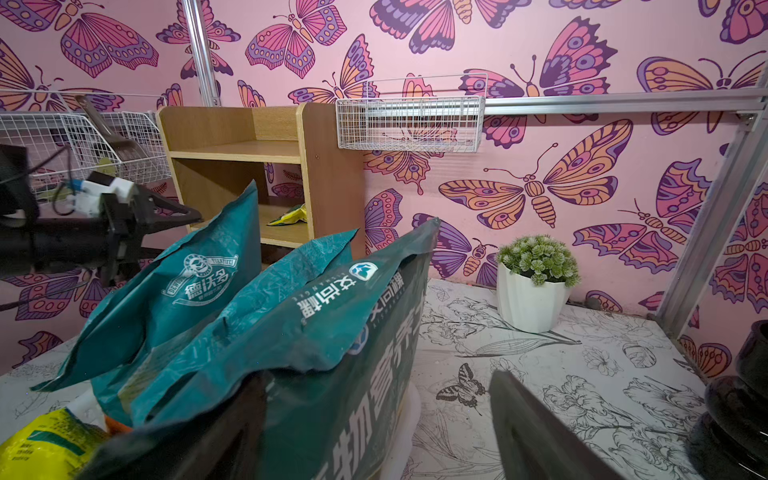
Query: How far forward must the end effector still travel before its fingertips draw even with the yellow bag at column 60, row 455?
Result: That'd be 4.8 cm.
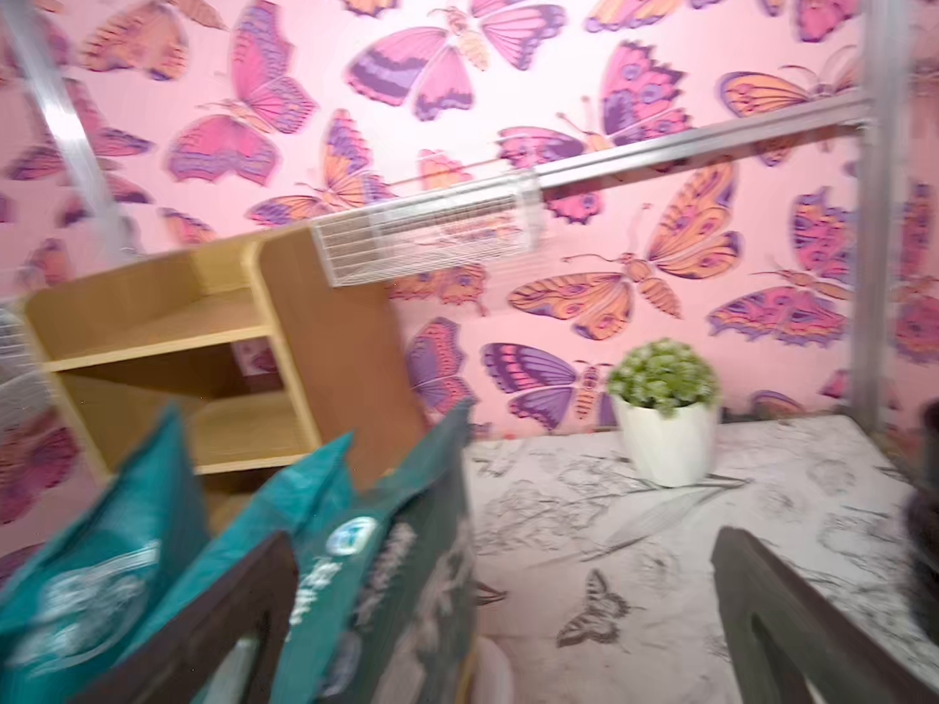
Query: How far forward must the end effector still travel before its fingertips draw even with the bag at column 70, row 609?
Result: That'd be 7.6 cm.
